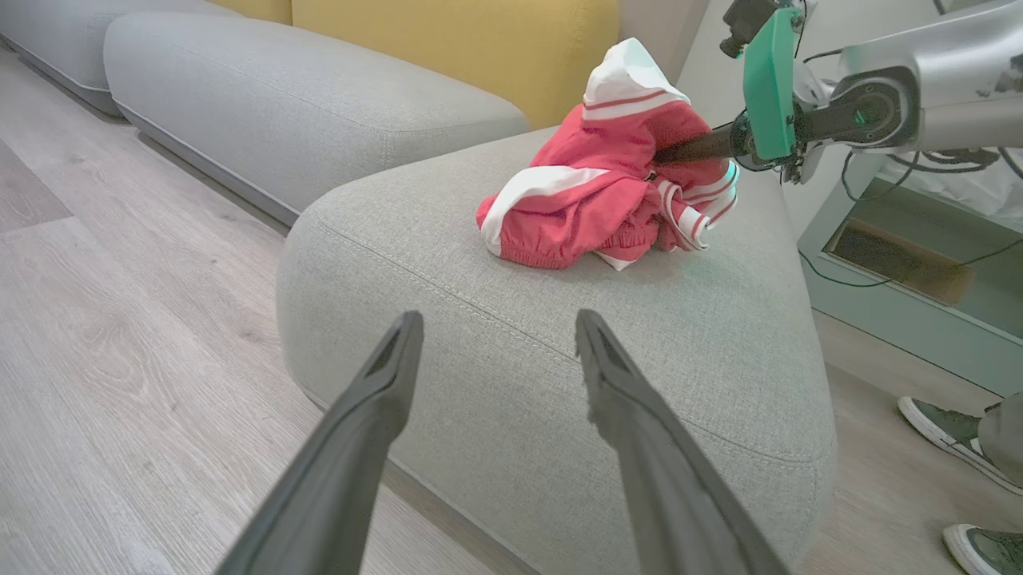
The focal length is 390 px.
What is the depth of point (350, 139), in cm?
66.0
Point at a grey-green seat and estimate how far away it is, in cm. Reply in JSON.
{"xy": [496, 271], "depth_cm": 33.7}
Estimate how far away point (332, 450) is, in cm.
6.9
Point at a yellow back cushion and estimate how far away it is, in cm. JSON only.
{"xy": [480, 49], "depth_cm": 107.1}
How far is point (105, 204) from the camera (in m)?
0.839
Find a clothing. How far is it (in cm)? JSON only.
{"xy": [591, 200], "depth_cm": 31.3}
